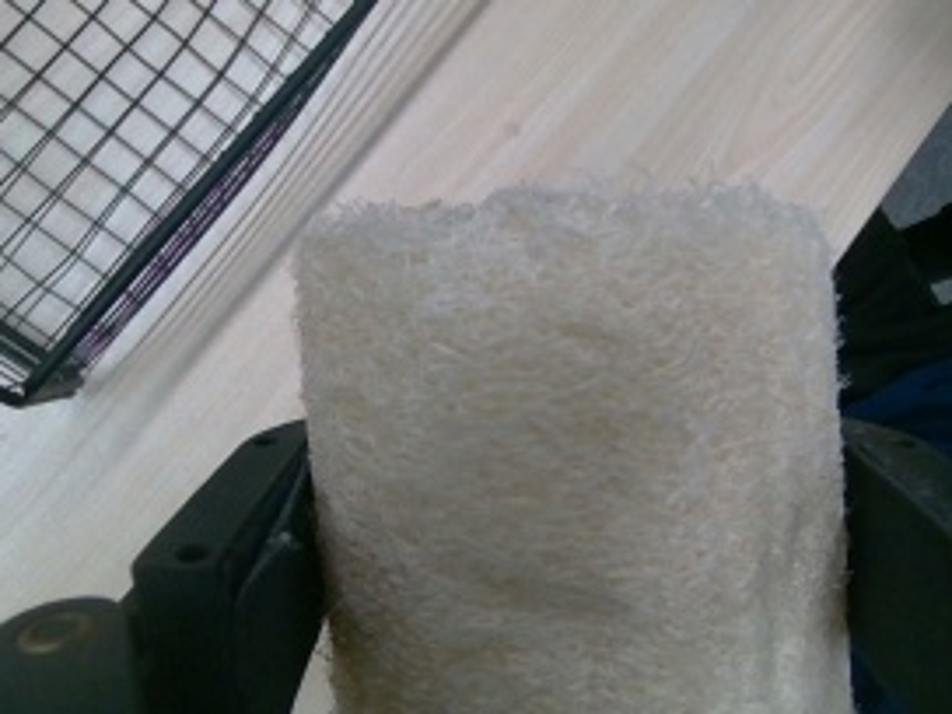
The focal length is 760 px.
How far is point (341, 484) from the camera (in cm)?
8.0
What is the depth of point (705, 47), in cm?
31.9
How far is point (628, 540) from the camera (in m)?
0.07
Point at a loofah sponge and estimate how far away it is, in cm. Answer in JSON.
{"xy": [572, 379], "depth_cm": 7.0}
